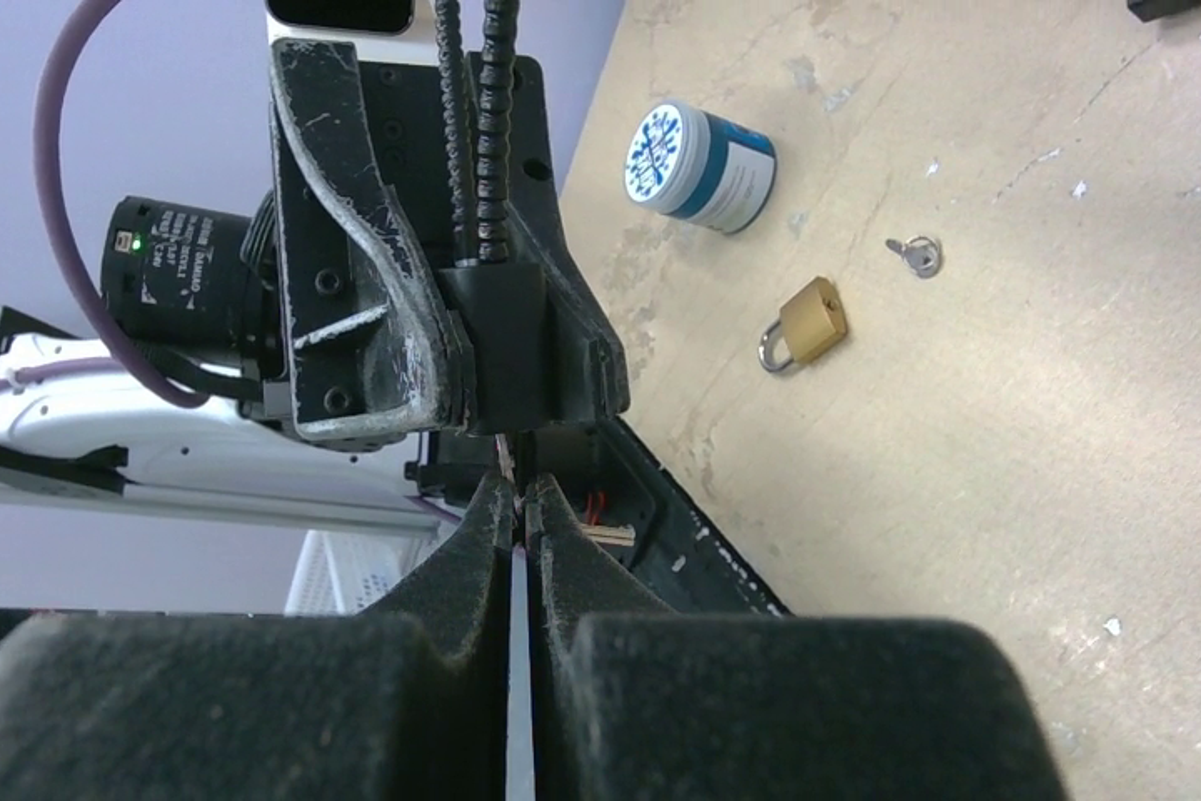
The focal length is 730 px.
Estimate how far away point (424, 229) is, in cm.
19.1
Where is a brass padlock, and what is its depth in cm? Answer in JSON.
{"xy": [813, 326], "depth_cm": 37.9}
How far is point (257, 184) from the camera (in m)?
0.658
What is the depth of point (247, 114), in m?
0.629
